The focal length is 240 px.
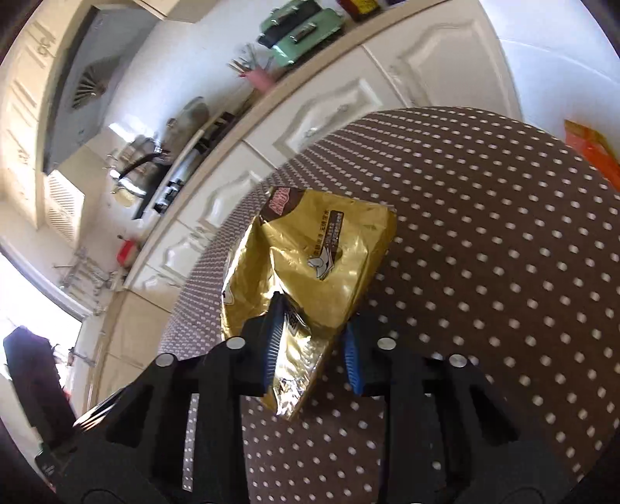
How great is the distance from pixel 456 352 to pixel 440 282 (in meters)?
0.040

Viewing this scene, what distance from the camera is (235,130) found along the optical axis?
556 millimetres

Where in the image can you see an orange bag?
(589, 151)

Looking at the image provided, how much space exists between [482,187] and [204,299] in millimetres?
349

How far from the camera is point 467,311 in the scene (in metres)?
0.096

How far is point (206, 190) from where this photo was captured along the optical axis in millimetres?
681

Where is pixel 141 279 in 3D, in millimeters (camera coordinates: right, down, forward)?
(-905, 214, 1022)

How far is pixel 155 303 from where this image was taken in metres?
1.195

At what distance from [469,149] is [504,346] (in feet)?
0.469

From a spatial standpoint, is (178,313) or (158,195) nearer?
(178,313)

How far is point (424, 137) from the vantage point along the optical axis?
0.191m

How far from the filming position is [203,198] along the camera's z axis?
702 mm

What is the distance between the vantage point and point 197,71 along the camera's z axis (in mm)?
810

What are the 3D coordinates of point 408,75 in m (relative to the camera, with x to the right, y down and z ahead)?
(0.238, -0.403, 0.455)

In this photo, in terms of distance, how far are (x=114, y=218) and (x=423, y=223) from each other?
2.047 m

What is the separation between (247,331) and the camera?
8.7 cm

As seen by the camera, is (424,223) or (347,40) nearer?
(424,223)

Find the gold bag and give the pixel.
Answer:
(310, 264)

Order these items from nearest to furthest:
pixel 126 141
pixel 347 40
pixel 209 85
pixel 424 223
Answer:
pixel 424 223
pixel 347 40
pixel 209 85
pixel 126 141
